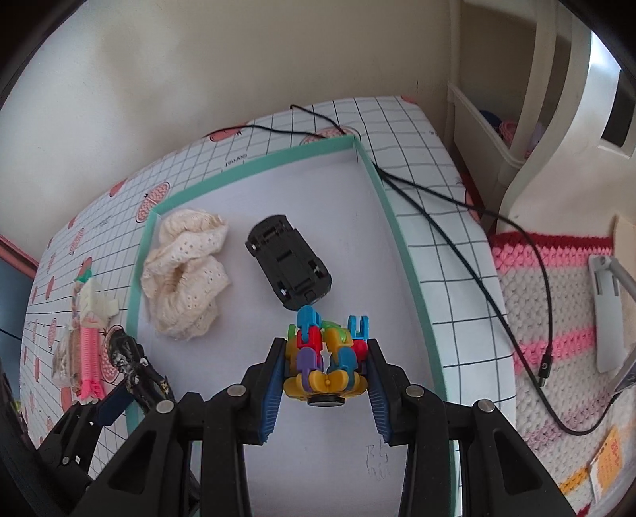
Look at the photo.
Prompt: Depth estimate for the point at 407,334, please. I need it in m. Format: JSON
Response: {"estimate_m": 0.146}

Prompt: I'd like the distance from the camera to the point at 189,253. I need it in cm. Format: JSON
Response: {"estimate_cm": 15.7}

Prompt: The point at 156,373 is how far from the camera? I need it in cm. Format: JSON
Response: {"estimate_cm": 12.9}

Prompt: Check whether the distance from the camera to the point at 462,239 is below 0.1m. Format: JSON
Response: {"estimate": false}

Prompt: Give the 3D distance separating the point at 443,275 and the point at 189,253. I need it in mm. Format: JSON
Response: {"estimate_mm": 182}

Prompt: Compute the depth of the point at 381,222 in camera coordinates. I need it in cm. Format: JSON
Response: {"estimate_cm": 17.7}

